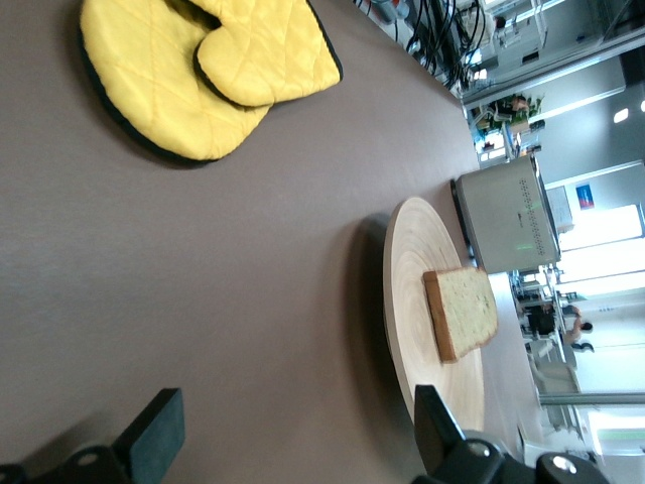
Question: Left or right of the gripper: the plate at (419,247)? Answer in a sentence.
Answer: For the plate at (419,247), it's right.

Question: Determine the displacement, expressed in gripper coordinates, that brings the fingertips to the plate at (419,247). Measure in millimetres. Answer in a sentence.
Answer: Go 127 mm to the right, 32 mm up and 330 mm forward.

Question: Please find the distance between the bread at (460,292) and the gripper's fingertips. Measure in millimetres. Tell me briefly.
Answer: 398 mm away.

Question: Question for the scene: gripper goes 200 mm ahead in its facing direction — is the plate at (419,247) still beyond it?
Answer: Yep

